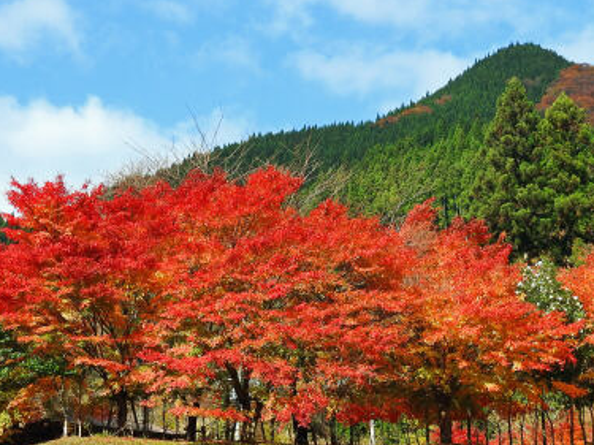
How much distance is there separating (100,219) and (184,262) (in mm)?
3907

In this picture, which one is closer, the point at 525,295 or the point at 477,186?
the point at 525,295

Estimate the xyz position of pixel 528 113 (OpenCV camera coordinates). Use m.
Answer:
(16.18, -7.64, 48.58)

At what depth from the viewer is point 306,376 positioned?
24124 mm

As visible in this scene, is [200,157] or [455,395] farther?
[200,157]

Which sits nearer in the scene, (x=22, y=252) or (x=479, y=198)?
(x=22, y=252)

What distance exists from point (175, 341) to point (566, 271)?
56.9 ft

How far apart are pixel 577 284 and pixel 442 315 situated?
739 centimetres

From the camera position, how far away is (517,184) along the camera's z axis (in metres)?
47.0

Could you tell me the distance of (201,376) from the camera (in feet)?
77.0

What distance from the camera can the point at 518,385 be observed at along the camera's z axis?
25.7 metres

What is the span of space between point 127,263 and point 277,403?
6.76m

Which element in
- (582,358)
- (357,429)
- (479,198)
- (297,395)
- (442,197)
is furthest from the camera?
(442,197)

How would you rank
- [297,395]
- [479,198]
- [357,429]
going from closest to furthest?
1. [297,395]
2. [357,429]
3. [479,198]

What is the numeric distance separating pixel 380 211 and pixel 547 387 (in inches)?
1559

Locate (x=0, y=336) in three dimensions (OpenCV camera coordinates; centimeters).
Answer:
(-1060, 408, 2587)

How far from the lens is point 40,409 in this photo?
27.9 m

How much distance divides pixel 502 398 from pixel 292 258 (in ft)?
34.9

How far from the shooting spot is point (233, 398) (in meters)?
30.1

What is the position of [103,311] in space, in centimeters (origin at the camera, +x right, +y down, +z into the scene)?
(-687, 316, 2556)

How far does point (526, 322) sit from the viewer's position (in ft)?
84.0

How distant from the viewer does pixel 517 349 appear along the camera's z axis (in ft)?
82.8

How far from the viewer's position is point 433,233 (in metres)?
43.6
